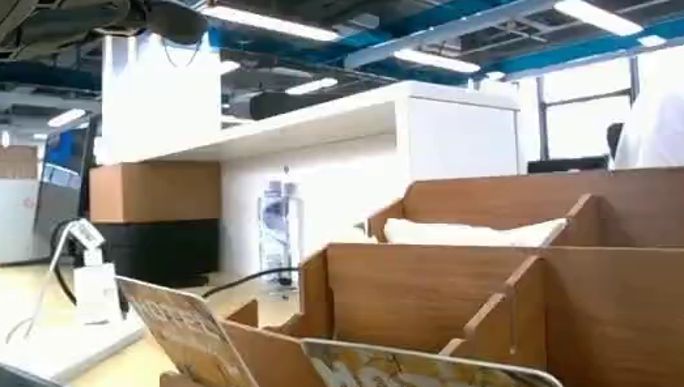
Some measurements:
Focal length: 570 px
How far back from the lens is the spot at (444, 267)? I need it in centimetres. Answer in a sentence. The distance between the lens and the spot at (444, 267) is 22.5 centimetres.
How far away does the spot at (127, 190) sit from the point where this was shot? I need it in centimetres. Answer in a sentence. The spot at (127, 190) has a depth from the camera of 96.9 centimetres.
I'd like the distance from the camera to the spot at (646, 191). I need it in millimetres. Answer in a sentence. The spot at (646, 191) sits 222 millimetres from the camera.
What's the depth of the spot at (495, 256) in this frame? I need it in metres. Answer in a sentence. From the lens, the spot at (495, 256) is about 0.212 metres away.
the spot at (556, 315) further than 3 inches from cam yes
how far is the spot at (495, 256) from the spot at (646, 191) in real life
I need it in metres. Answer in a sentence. The actual distance between the spot at (646, 191) and the spot at (495, 256) is close to 0.063 metres.
